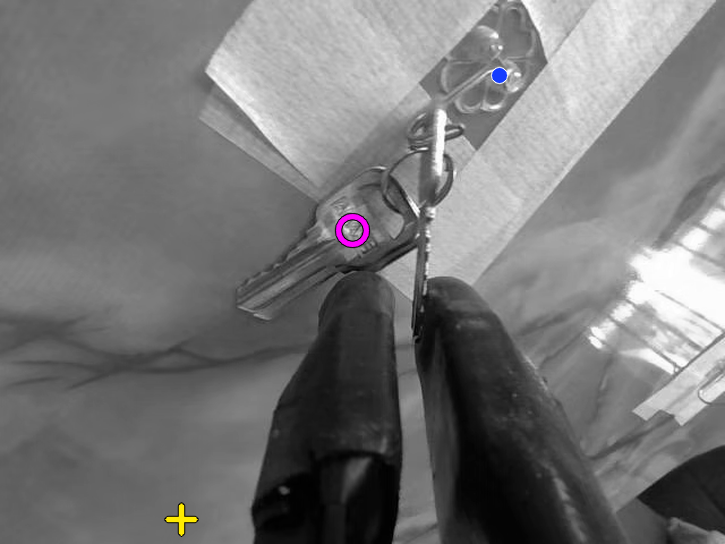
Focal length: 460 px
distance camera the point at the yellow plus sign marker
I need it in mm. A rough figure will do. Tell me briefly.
Approximately 148 mm.
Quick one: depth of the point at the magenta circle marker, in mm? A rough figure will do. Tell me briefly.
Somewhere near 106 mm.
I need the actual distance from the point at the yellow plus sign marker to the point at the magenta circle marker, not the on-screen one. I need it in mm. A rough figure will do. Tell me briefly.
~116 mm
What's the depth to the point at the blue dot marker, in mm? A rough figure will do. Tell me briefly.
The camera is 101 mm from the point at the blue dot marker.
